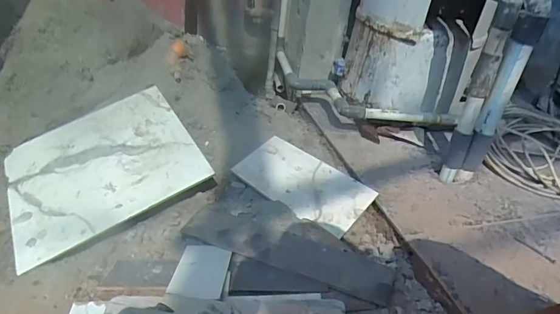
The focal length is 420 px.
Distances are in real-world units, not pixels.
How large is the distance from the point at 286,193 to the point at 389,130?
0.395 meters

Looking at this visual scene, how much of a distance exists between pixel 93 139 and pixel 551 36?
1.420 m

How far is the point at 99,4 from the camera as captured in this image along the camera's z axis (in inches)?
48.52

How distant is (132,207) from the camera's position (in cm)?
84.8

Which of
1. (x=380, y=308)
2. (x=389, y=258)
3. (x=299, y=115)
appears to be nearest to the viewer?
(x=380, y=308)

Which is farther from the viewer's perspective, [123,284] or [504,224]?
[504,224]

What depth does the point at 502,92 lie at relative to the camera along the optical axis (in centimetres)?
83.4

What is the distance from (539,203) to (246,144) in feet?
2.211

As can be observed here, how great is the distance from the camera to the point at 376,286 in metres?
0.691

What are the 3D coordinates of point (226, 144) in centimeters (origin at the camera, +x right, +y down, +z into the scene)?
(-13.7, -3.2, 106.4)

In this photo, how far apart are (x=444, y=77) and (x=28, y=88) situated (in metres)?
1.101

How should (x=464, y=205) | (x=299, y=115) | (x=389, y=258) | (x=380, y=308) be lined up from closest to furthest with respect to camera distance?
(x=380, y=308), (x=389, y=258), (x=464, y=205), (x=299, y=115)

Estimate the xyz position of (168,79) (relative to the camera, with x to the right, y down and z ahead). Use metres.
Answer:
(-0.319, -0.224, 1.198)

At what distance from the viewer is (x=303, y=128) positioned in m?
1.193

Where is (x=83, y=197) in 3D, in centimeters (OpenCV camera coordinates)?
(-41.7, 8.7, 88.7)

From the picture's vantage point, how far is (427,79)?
1.060 meters

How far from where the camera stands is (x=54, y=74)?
1.159 m

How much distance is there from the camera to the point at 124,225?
831 millimetres

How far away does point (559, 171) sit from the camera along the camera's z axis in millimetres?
1041

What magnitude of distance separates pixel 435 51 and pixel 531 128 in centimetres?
36.3

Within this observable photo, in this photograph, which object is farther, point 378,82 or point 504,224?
point 378,82

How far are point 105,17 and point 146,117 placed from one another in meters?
0.398

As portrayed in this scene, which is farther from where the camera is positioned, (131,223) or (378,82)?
(378,82)
